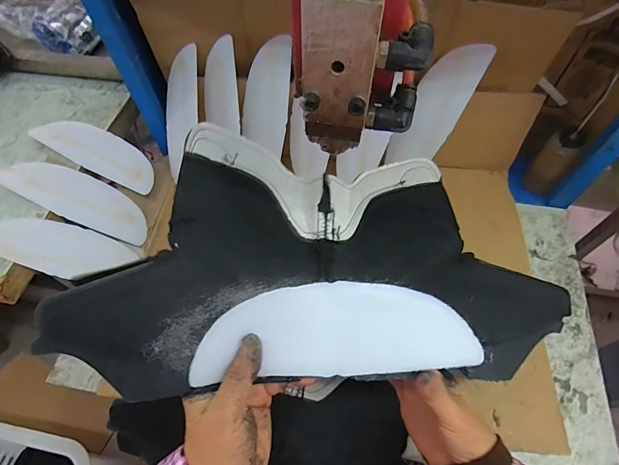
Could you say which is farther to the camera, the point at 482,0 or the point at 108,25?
the point at 108,25

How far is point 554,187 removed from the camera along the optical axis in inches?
21.00

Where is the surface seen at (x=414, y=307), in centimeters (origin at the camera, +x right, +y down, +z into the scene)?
(8.5, 6.1, 29.4)

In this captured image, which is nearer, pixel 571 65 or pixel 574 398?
pixel 574 398

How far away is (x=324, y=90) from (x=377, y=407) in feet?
1.133

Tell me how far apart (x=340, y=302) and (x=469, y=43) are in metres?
0.365

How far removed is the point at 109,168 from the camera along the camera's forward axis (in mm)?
573

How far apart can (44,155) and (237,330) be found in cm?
50.5

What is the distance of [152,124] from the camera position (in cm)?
56.3

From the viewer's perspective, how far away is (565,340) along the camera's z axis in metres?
0.450

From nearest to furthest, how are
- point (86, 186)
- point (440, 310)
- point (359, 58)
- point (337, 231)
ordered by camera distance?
point (359, 58)
point (440, 310)
point (337, 231)
point (86, 186)

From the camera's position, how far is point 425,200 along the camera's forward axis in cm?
34.5

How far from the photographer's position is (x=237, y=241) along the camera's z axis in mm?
295

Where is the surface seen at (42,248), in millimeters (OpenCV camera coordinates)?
(-365, 22, 498)

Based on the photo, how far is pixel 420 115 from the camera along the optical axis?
49.9 cm

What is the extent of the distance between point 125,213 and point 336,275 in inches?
19.02

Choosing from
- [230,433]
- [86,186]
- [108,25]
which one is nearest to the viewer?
[230,433]

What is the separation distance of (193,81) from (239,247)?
0.324 m

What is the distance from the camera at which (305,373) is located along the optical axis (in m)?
0.292

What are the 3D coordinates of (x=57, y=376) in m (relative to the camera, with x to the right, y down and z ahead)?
(-0.309, 0.177, 0.444)

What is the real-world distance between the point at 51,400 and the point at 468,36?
3.333 feet

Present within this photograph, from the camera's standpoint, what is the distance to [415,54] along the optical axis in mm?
174

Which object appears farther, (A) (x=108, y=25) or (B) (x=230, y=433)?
(A) (x=108, y=25)
